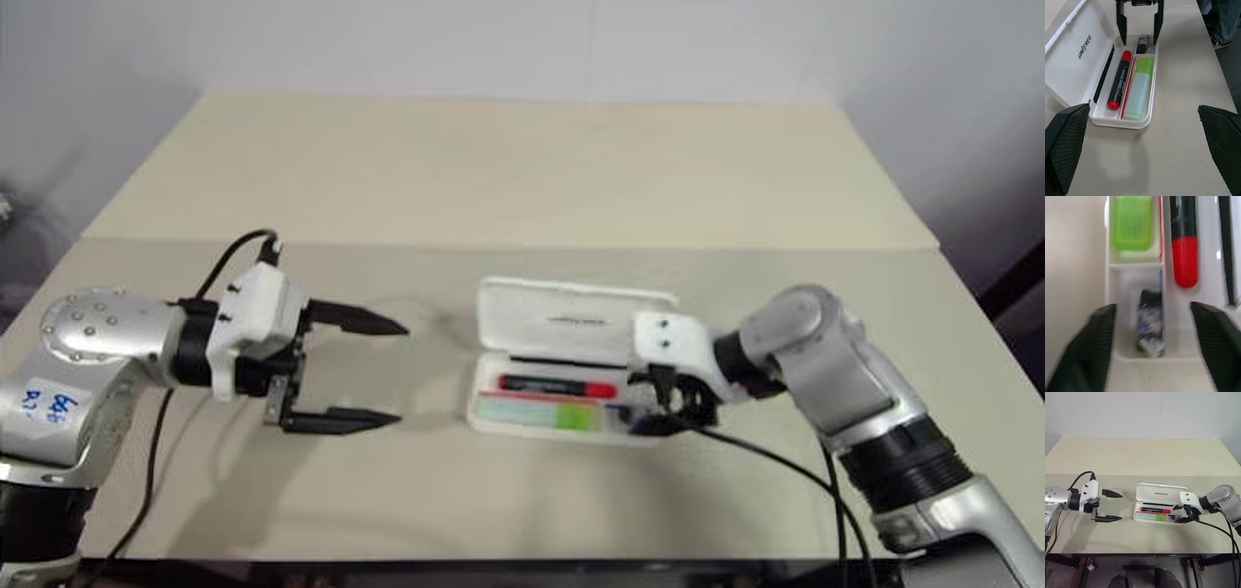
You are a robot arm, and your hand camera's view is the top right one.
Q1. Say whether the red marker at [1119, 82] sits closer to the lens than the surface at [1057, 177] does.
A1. no

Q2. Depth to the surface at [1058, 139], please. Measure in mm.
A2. It's 61 mm away.

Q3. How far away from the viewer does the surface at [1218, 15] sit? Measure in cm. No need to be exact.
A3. Estimated at 109 cm.

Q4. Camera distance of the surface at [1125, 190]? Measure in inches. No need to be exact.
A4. Maybe 7 in.

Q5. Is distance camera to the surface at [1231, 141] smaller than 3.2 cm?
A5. no

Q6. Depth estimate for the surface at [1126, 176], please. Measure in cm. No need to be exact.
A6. It's 18 cm away.

